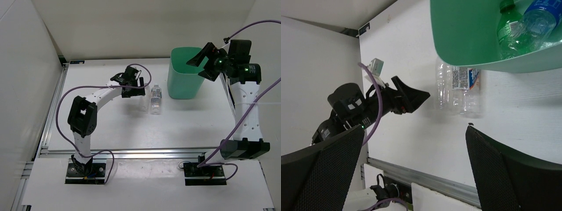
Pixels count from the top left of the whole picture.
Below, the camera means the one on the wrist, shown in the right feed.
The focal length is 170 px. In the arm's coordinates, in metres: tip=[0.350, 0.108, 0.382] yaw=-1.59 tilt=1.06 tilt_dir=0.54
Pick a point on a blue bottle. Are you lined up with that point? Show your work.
Blue bottle: pixel (540, 19)
Where the gripper would land if lowered straight down: (524, 109)
Offset right in the picture ≈ 0.041 m
Offset up in the picture ≈ 0.171 m
Picture right, in the arm's axes = (cos(yaw), sin(yaw)) = (cos(-1.59), sin(-1.59)) = (-0.019, -1.000)
Picture up, in the arm's axes = (-sin(yaw), cos(yaw)) = (1.000, -0.019)
Move = offset right × picture right + offset up × picture up = 0.041 × (-0.019, -1.000) + 0.171 × (1.000, -0.019) = (0.170, -0.044) m
New position = tip + move = (0.350, 0.108) + (0.170, -0.044) = (0.520, 0.064) m
Length of the move = √(0.170² + (-0.044)²) = 0.176 m
Lined up (within 0.02 m)? 0.176 ≥ 0.02, so no
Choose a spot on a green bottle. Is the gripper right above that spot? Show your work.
Green bottle: pixel (509, 31)
Where the gripper would land if lowered straight down: (524, 109)
Offset right in the picture ≈ -0.018 m
Offset up in the picture ≈ 0.174 m
Picture right, in the arm's axes = (cos(yaw), sin(yaw)) = (cos(-1.59), sin(-1.59)) = (-0.019, -1.000)
Picture up, in the arm's axes = (-sin(yaw), cos(yaw)) = (1.000, -0.019)
Move = offset right × picture right + offset up × picture up = -0.018 × (-0.019, -1.000) + 0.174 × (1.000, -0.019) = (0.174, 0.015) m
New position = tip + move = (0.350, 0.108) + (0.174, 0.015) = (0.524, 0.123) m
Length of the move = √(0.174² + 0.015²) = 0.175 m
Lined up (within 0.02 m)? 0.175 ≥ 0.02, so no
